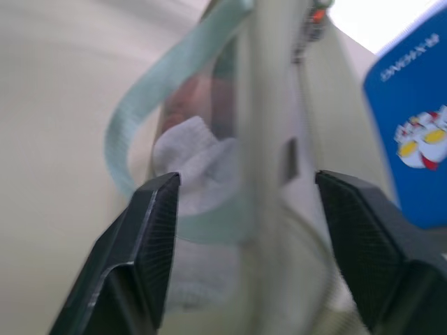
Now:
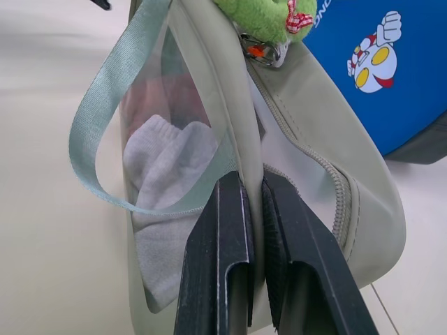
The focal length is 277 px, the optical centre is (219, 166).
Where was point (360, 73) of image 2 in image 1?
[407, 144]
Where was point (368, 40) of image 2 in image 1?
[429, 115]
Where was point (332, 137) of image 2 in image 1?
hidden
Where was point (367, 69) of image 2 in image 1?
[416, 143]
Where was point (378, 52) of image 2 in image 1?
[434, 132]
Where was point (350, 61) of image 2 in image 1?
[402, 127]
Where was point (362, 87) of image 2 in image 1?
[404, 158]
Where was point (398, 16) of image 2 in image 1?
out of view
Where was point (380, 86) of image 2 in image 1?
[423, 166]
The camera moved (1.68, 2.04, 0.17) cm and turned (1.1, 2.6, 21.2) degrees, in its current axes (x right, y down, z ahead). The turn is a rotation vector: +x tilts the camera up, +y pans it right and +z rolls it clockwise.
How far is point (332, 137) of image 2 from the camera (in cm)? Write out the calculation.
Same point in image 1: hidden, so can't triangulate
Estimated depth ≈ 12.1 cm
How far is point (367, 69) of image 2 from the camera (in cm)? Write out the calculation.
Same point in image 1: (416, 143)
Lens distortion: small
Without the rotation = (416, 143) rotated by (-1.1, -2.6, -21.2) degrees = (377, 84)
Shift in y = 84 − 69 = 15 px
Pixels from centre = 84 − 166 = -82 px
Depth = (focal length × move down − pixels from centre × move ahead) ÷ shift = (277 × 2.04 − (-82) × 0.17) ÷ 15 = (565.08 − (-13.94)) ÷ 15 = 579.02 ÷ 15 = 38.6 cm
